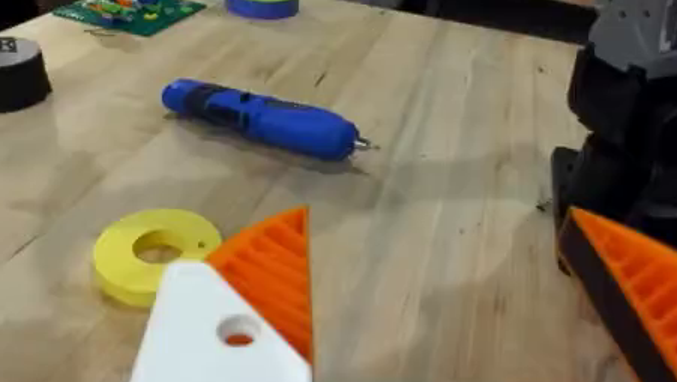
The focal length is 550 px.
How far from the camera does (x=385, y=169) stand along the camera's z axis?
53.5 centimetres

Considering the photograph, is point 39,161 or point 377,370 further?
point 39,161

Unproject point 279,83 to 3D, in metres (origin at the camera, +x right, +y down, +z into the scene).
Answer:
(-0.072, -0.132, 0.669)

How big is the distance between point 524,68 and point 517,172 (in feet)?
0.981

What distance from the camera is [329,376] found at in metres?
0.334

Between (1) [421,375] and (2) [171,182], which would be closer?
(1) [421,375]

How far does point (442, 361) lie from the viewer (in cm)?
35.4

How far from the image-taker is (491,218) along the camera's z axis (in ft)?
1.610

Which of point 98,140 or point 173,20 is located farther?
point 173,20

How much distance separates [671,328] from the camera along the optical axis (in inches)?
6.32

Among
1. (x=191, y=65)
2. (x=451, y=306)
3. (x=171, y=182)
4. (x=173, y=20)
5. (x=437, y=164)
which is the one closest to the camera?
(x=451, y=306)

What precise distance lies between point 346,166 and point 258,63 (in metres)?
0.253

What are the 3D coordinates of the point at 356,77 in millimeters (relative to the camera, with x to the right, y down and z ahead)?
(23, -146, 709)

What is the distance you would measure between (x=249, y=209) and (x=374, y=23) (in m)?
0.547

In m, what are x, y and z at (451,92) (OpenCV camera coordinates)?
(0.142, -0.125, 0.706)

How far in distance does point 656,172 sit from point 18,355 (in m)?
0.457

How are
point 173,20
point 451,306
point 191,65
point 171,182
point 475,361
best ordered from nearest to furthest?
point 475,361 < point 451,306 < point 171,182 < point 191,65 < point 173,20

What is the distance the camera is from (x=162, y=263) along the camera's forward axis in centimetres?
39.1

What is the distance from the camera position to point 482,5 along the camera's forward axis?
1604 mm

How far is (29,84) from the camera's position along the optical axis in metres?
0.543

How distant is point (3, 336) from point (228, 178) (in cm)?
22.2

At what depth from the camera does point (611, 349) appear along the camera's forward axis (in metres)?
0.382

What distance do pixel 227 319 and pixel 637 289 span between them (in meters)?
0.143
